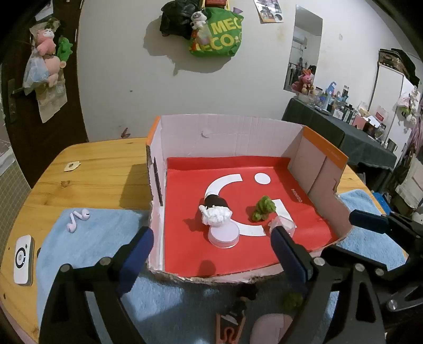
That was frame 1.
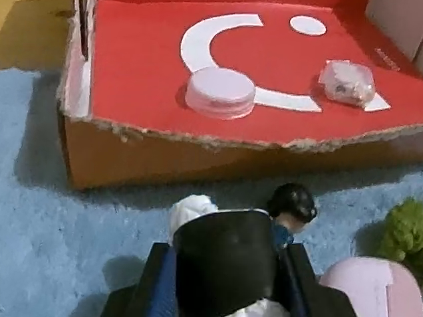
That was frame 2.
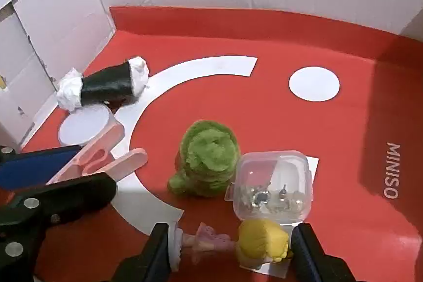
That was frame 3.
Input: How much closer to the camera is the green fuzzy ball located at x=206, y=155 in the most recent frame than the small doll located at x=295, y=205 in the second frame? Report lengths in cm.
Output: 5.1cm.
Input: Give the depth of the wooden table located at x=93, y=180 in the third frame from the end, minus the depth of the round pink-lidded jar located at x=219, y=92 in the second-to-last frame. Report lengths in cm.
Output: 5.2cm.
